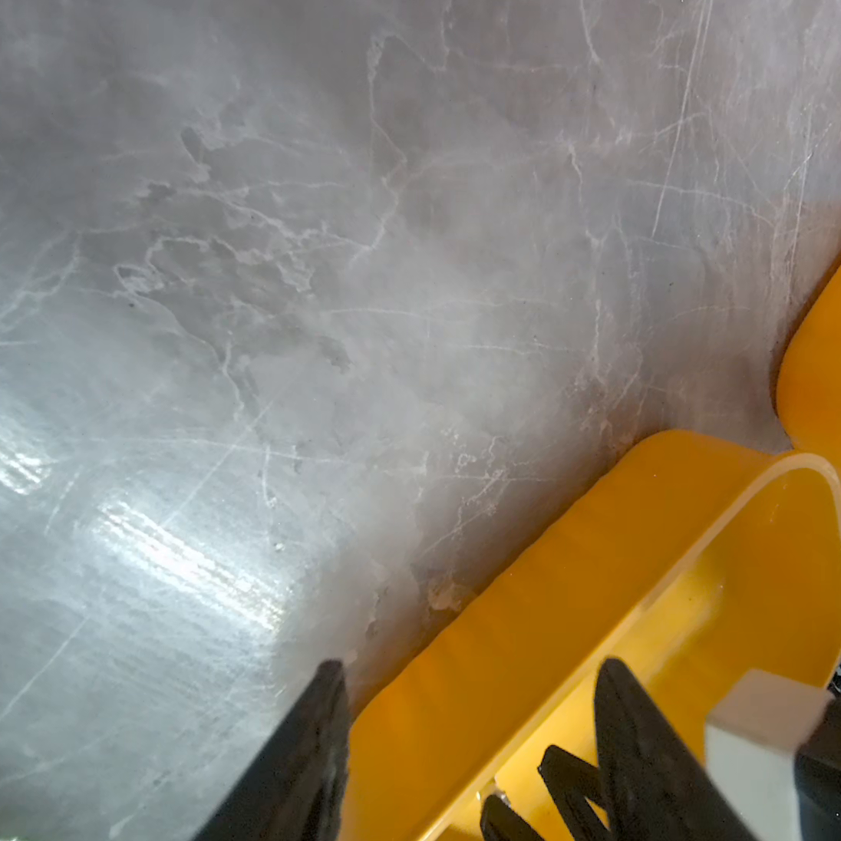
### Relative to my gripper, is the yellow tray at 735,579 on the left or the right?
right

### Moving forward 8 in along where it's aimed, does the hand stay short of the yellow tray at 735,579?
no

